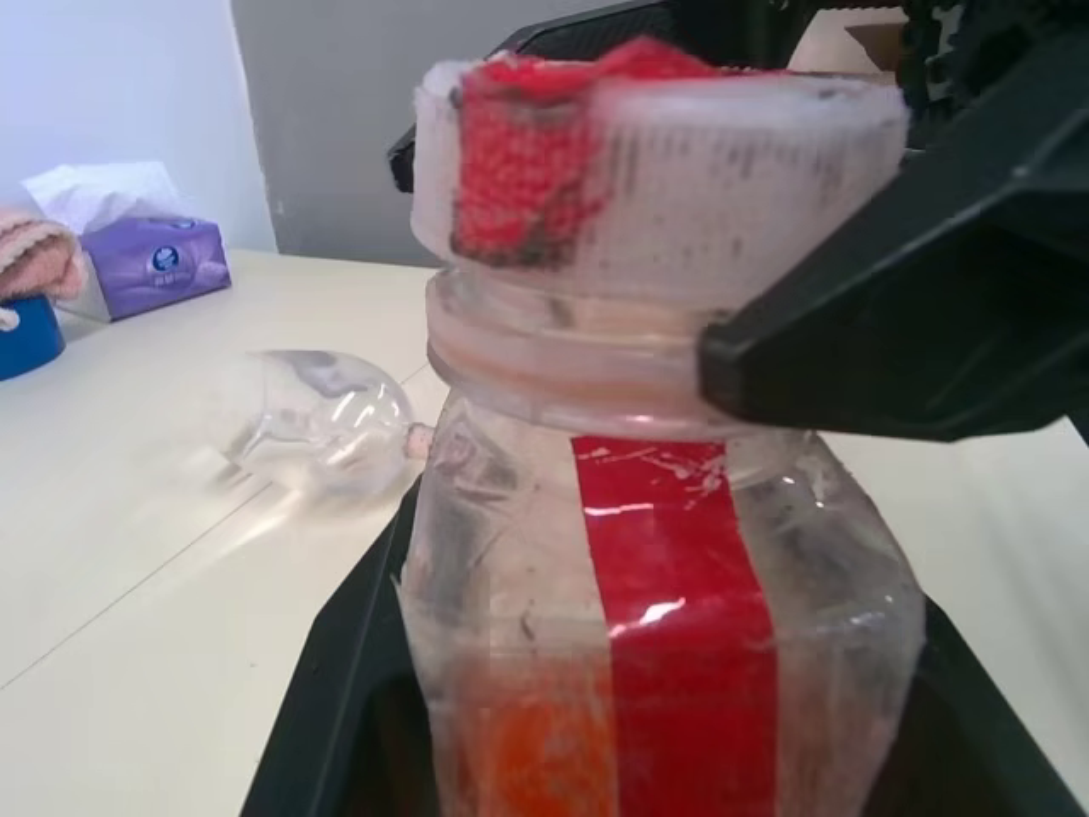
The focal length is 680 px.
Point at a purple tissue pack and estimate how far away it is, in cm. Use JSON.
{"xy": [148, 264], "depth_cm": 60.0}
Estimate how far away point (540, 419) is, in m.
0.061
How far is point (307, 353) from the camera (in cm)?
33.0
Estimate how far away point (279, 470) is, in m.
0.328
